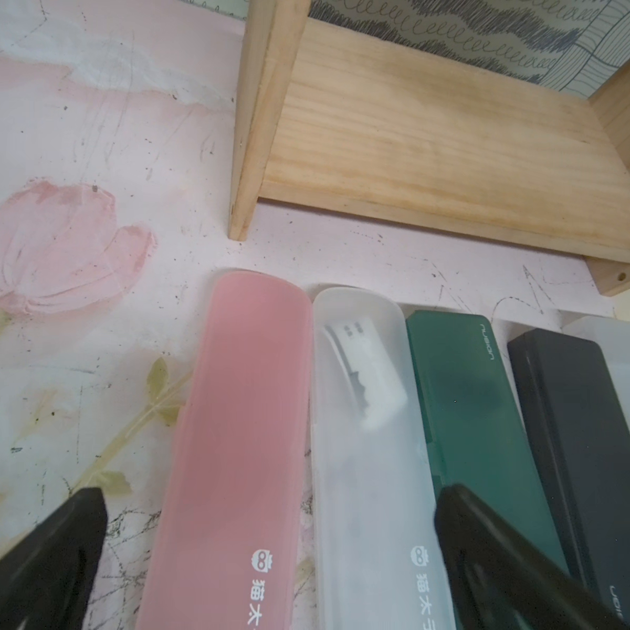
**Is the pink case near (237, 415) less than 170 millimetres from where the fingers end?**
yes

